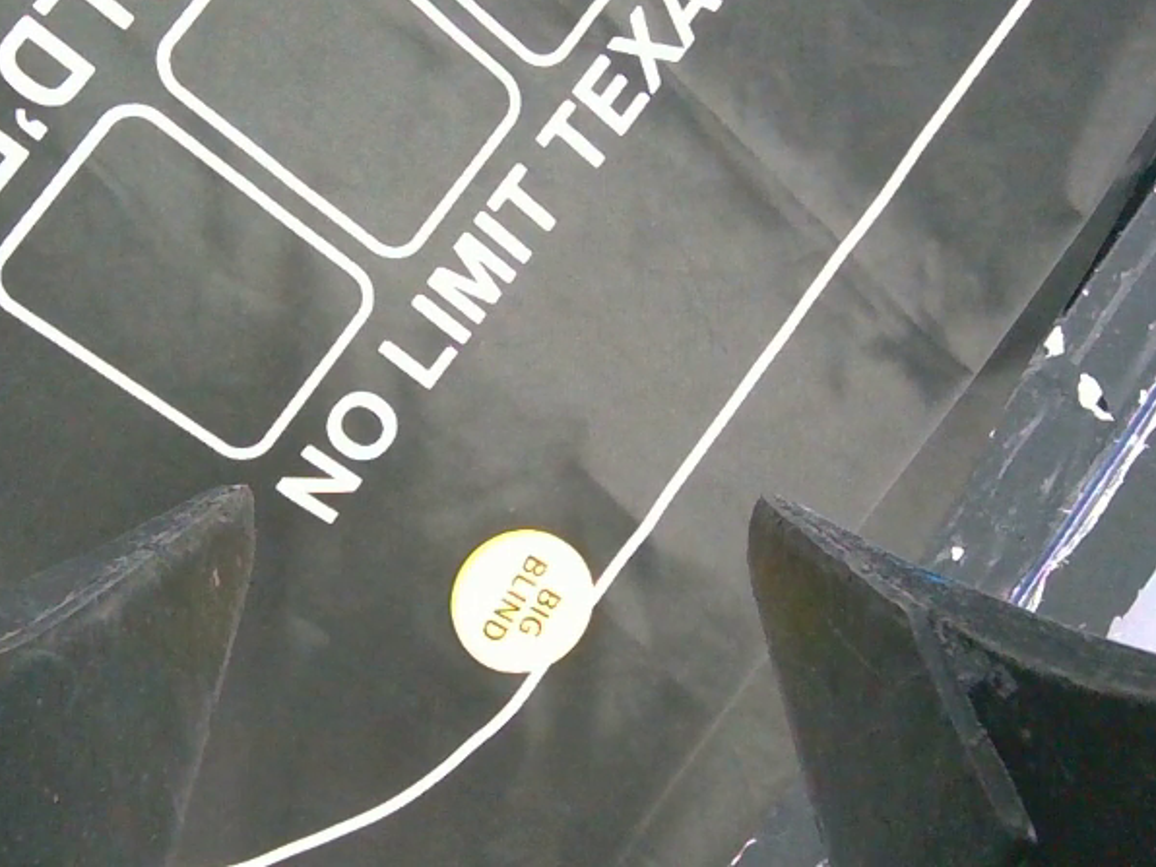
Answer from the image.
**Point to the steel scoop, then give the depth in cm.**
This photo doesn't show any steel scoop.

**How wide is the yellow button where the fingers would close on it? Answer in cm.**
around 5.3 centimetres

